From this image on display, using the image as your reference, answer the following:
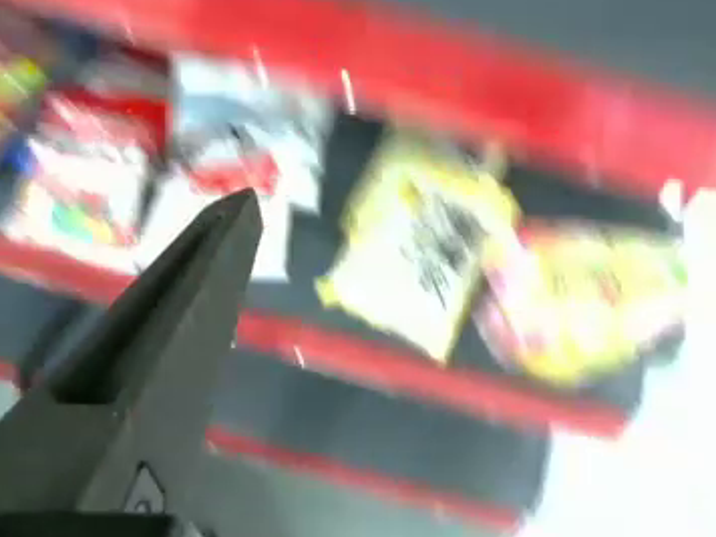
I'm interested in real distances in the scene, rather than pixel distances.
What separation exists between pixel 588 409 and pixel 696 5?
0.449 metres

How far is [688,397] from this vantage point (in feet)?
3.837

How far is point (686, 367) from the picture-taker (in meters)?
1.187

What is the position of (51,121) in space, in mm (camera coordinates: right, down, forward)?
(-298, -146, 706)

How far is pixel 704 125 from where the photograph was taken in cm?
24.9

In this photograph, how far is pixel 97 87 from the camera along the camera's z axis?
28.78 inches

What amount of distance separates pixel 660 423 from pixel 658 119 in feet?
3.476

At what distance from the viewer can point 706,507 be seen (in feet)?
3.649

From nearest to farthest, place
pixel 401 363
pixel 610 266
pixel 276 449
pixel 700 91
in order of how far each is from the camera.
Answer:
1. pixel 700 91
2. pixel 610 266
3. pixel 401 363
4. pixel 276 449

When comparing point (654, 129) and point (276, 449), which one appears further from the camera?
point (276, 449)

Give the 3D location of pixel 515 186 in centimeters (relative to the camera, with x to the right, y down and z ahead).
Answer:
(17.4, -8.9, 70.6)

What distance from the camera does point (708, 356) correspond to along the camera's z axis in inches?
46.93

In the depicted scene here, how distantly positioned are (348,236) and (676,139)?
1.490 ft

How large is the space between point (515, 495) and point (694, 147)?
83.3cm

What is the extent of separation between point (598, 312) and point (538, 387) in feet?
0.422

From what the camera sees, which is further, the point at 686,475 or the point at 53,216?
the point at 686,475

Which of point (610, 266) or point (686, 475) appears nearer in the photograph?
point (610, 266)

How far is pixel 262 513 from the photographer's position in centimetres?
110.3

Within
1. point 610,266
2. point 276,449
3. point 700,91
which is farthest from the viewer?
point 276,449

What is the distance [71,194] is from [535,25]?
0.547 m

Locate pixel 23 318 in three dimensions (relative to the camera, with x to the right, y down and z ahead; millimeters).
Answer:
(-483, 72, 1070)

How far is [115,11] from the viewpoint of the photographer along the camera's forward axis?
0.971 feet

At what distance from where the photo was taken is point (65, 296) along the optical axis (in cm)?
108.0
